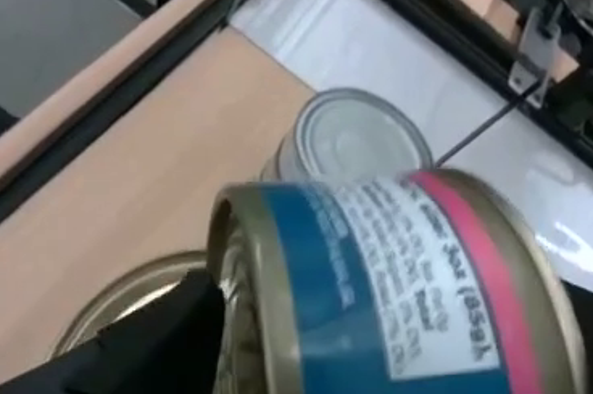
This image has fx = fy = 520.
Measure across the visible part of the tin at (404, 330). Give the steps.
Real span: about 5.9 cm
Edges: (226, 332), (578, 329)
Span in the image = sqrt((578 - 226)^2 + (332 - 329)^2) = 352 px
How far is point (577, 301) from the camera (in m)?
0.09
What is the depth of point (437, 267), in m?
0.08
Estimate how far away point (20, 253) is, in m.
0.27
